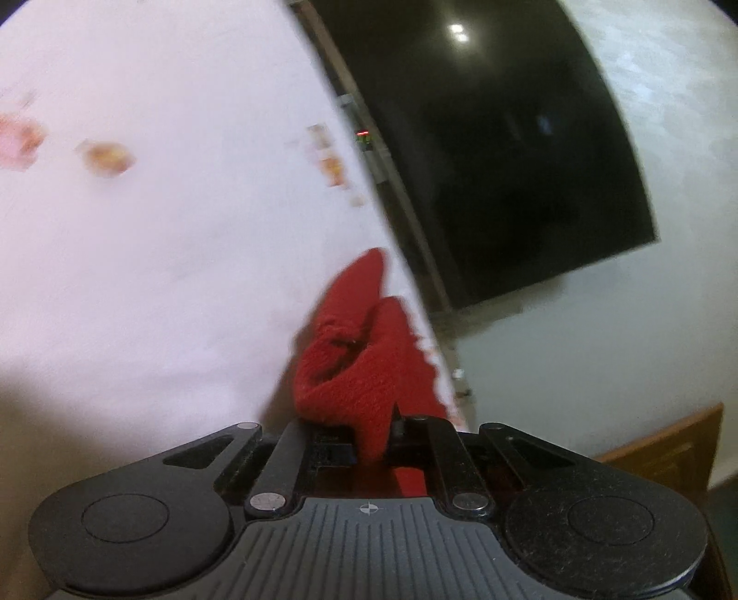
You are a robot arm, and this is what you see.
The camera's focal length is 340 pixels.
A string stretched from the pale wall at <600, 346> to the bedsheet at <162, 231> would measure 140 centimetres.
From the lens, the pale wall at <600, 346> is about 111 centimetres away.
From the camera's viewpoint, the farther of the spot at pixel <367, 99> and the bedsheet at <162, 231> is the spot at pixel <367, 99>.
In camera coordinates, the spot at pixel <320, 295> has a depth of 18 centimetres.
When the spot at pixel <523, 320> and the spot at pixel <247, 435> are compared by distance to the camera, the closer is the spot at pixel <247, 435>.
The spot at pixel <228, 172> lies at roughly 13 centimetres from the camera.
